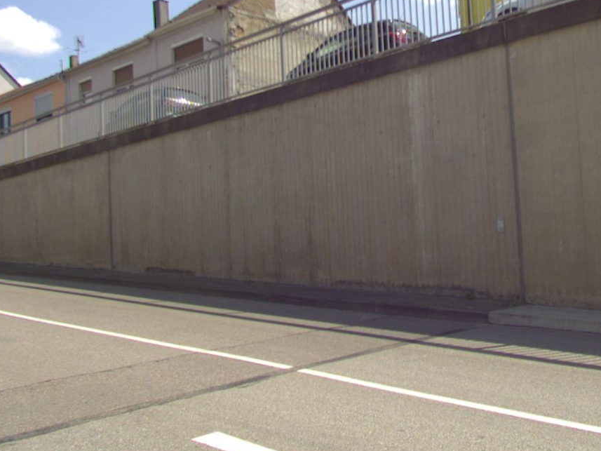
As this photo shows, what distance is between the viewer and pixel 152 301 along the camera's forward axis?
12990 mm

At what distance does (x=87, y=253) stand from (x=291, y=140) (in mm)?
8474

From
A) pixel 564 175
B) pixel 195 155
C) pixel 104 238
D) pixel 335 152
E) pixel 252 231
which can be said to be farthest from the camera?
pixel 104 238

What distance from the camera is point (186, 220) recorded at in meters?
16.4

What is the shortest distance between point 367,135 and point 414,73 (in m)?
1.40

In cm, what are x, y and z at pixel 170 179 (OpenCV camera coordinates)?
(-304, -107, 1690)

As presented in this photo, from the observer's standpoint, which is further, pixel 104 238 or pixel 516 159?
pixel 104 238

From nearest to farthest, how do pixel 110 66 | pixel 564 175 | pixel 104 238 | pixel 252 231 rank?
1. pixel 564 175
2. pixel 252 231
3. pixel 104 238
4. pixel 110 66

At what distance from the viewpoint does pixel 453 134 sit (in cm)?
1105

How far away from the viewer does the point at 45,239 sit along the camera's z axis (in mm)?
21619

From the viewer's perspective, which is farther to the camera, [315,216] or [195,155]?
[195,155]

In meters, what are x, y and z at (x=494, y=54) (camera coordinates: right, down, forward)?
(2.98, -2.56, 10.48)

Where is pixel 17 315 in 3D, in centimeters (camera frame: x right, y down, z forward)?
(-450, 140, 1176)

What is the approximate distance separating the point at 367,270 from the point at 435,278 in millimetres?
1451

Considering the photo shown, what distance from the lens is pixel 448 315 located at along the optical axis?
984 cm

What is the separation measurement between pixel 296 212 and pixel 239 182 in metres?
1.87

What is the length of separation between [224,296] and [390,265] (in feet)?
11.2

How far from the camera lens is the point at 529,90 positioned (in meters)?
10.1

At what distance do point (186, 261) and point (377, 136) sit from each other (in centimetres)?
620

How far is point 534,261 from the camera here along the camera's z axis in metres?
10.0

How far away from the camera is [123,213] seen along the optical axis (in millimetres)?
18500

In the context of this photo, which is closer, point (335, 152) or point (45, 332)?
point (45, 332)

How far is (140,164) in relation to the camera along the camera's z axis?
17.8 meters
